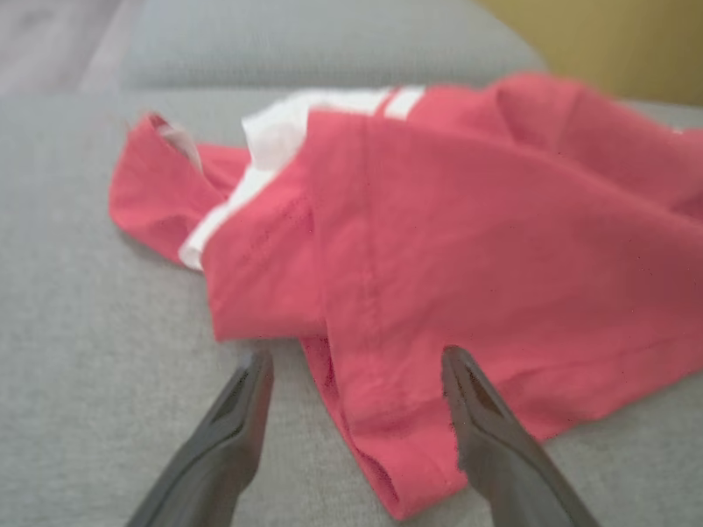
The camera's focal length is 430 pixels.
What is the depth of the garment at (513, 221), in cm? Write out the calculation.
Actual span ~ 11.7 cm
Endpoints: (493, 84), (546, 438)
Span in pixels = sqrt((546 - 493)**2 + (438 - 84)**2) = 358 px
Depth = focal length * actual span / span in pixels = 430 * 11.7 / 358 = 14.1 cm
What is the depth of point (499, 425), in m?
0.080
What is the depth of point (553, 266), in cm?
13.8
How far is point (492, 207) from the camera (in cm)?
12.9
